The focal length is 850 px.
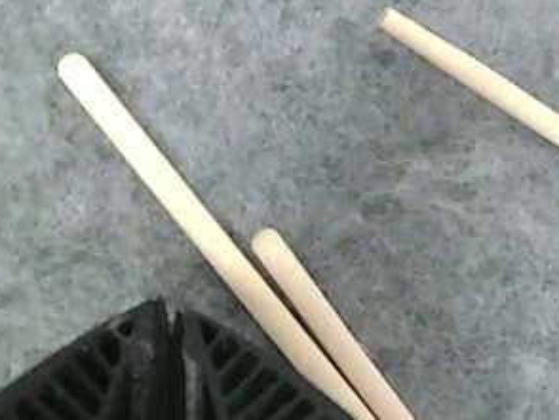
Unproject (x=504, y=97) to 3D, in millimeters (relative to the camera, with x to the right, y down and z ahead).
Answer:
(47, -24, 183)

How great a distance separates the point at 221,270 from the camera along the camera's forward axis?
15.4 centimetres

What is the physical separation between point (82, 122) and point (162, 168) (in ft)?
0.05

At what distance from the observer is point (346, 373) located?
0.16 meters

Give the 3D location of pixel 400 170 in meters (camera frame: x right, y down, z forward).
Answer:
(0.024, -0.008, 0.174)

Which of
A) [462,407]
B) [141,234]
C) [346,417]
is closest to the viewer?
[346,417]

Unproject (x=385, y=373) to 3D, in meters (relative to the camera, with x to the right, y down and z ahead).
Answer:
(0.020, 0.031, 0.166)

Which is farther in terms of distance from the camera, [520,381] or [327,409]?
[520,381]

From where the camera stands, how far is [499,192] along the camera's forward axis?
7.20 inches

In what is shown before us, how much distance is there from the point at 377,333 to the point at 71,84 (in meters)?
0.07

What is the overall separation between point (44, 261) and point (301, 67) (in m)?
0.06

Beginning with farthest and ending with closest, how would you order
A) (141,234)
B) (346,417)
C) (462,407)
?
(462,407) > (141,234) > (346,417)

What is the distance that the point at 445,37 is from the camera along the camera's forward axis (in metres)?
0.18

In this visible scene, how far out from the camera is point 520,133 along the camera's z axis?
187mm

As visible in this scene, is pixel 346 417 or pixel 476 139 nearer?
pixel 346 417

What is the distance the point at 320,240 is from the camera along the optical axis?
165mm

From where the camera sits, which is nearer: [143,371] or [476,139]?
[143,371]

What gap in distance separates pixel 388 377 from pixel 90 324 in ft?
0.19

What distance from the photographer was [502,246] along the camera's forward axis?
18.1 cm

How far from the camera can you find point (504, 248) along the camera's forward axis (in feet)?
0.59

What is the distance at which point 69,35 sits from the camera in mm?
151

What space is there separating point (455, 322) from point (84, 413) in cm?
9.0

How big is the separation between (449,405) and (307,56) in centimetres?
7.4
